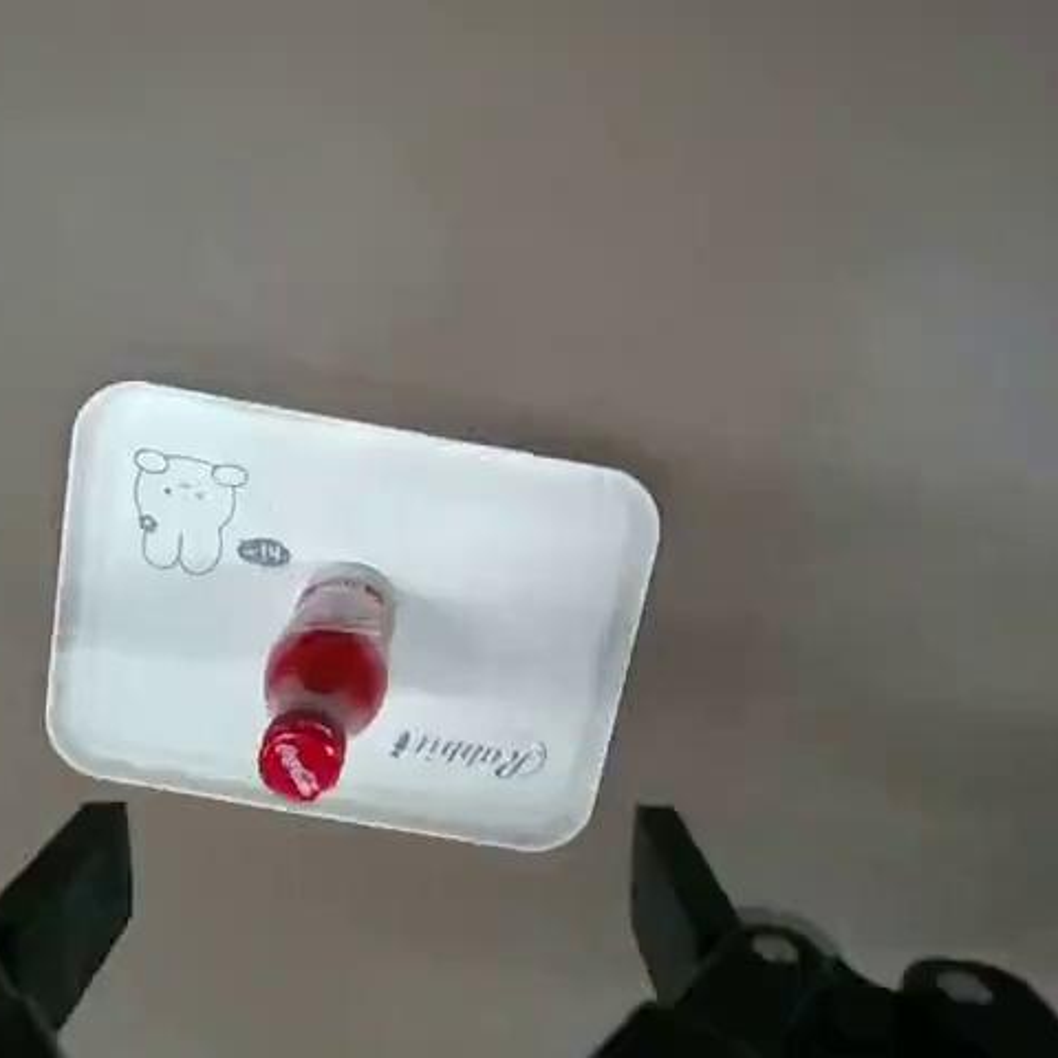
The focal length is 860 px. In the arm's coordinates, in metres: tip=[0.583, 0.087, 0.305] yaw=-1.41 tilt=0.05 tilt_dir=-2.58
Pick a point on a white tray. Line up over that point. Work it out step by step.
White tray: pixel (175, 728)
Going straight down, the gripper lands at: (414, 539)
Offset right in the picture ≈ -0.136 m
Offset up in the picture ≈ -0.108 m
Picture right, in the arm's axes = (cos(yaw), sin(yaw)) = (cos(-1.41), sin(-1.41)) = (0.160, -0.987)
Picture up, in the arm's axes = (-sin(yaw), cos(yaw)) = (0.987, 0.160)
Move = offset right × picture right + offset up × picture up = -0.136 × (0.160, -0.987) + (-0.108) × (0.987, 0.160) = (-0.128, 0.117) m
Target = tip + move = (0.583, 0.087) + (-0.128, 0.117) = (0.455, 0.204) m
Length of the move = √((-0.128)² + 0.117²) = 0.173 m
Lined up to begin with (within 0.02 m)? 0.173 ≥ 0.02, so no
